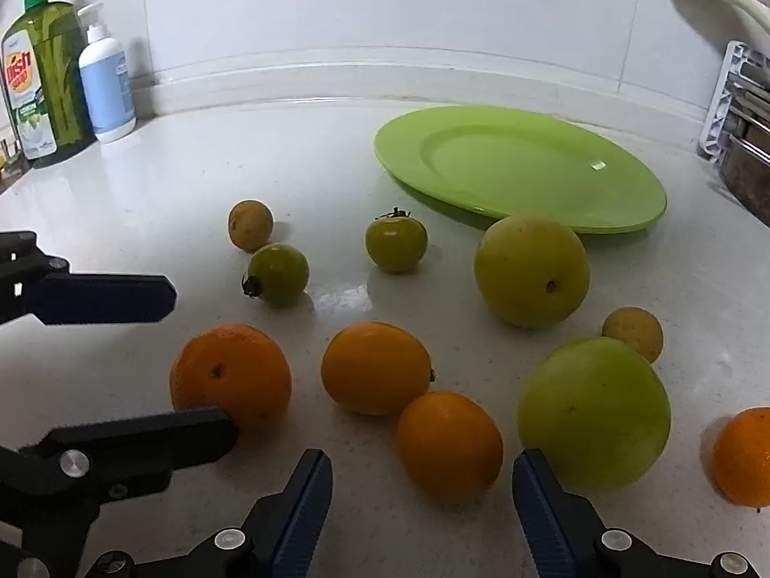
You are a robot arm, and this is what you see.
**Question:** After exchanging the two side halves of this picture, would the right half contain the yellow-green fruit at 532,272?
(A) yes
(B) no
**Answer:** B

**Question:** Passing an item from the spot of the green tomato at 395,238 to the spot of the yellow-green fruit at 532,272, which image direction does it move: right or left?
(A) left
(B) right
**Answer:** B

